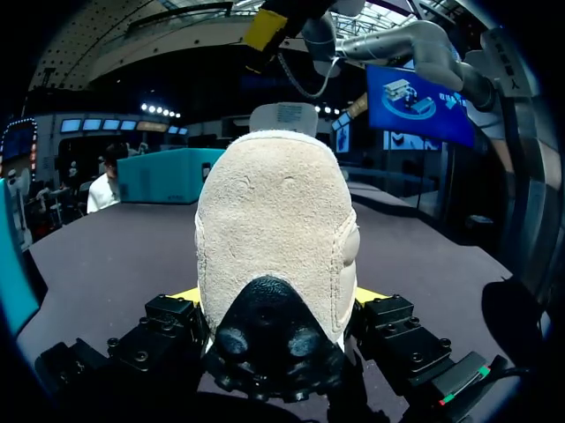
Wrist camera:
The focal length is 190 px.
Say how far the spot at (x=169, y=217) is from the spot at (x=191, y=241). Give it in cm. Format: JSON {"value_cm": 13.8}
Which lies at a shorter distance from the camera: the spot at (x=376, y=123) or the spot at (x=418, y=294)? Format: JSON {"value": "spot at (x=418, y=294)"}
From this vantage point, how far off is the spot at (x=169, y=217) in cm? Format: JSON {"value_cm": 33.4}
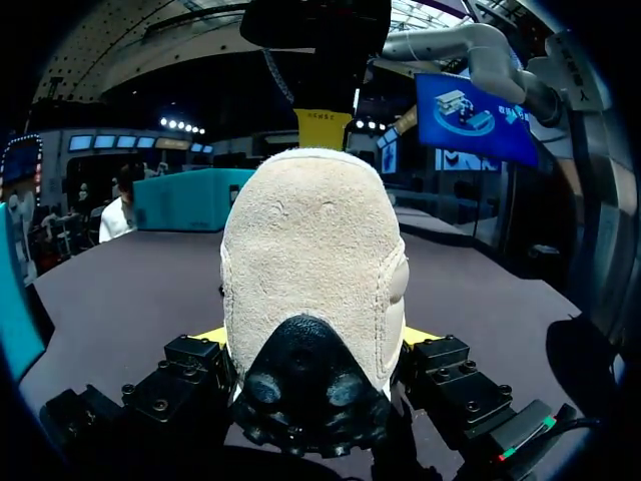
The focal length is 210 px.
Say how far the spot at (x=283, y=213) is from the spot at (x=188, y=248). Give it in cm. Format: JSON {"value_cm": 33.7}
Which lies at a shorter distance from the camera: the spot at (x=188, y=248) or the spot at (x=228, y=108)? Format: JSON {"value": "spot at (x=188, y=248)"}
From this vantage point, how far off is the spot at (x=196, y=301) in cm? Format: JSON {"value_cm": 18.4}
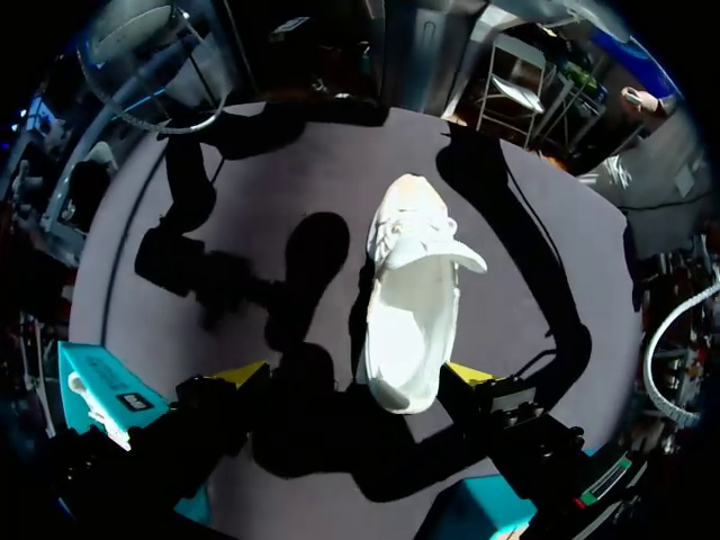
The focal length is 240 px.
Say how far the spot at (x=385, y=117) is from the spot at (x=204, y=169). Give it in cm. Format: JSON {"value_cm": 37.2}
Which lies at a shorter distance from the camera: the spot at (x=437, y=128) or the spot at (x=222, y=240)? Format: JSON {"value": "spot at (x=222, y=240)"}
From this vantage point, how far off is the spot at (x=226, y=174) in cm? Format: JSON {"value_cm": 36.1}
